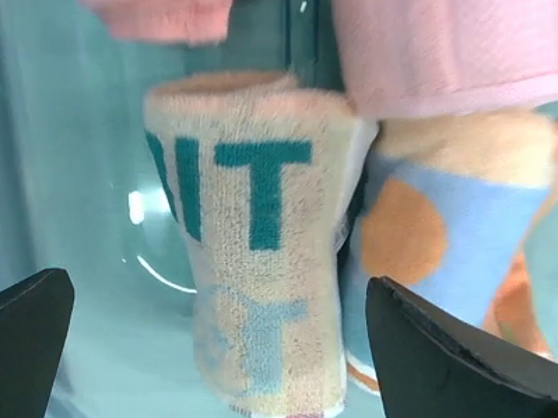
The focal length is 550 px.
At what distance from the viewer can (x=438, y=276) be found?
0.671ft

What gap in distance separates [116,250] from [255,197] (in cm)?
11.4

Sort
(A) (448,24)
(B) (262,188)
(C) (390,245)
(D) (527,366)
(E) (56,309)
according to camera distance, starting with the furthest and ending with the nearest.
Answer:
(C) (390,245), (B) (262,188), (A) (448,24), (E) (56,309), (D) (527,366)

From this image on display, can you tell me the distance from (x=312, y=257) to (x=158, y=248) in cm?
10.1

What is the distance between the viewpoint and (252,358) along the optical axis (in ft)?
0.681

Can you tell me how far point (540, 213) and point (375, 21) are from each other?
97 millimetres

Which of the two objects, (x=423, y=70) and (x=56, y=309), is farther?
(x=423, y=70)

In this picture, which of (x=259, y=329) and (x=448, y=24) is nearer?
(x=448, y=24)

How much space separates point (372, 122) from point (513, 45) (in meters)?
0.052

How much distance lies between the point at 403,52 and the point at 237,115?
0.055m

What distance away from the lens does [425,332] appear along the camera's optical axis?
0.347 feet

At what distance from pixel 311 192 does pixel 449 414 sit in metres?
0.112

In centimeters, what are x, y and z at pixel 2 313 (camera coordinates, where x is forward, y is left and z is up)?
(10.6, 5.6, -2.1)

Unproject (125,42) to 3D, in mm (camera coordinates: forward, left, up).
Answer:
(237, 67, 73)

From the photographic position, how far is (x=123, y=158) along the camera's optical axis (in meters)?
0.256

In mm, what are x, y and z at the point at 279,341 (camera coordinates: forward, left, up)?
(208, 0, -50)

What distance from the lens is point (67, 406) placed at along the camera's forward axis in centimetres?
30.8

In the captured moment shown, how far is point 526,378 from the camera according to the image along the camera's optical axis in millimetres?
82

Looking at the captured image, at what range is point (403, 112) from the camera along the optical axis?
0.575 feet

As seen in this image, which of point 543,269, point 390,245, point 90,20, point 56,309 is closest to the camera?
point 56,309

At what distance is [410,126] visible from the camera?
193 mm

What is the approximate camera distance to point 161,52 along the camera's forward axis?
0.239 metres

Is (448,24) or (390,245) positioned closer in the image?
(448,24)
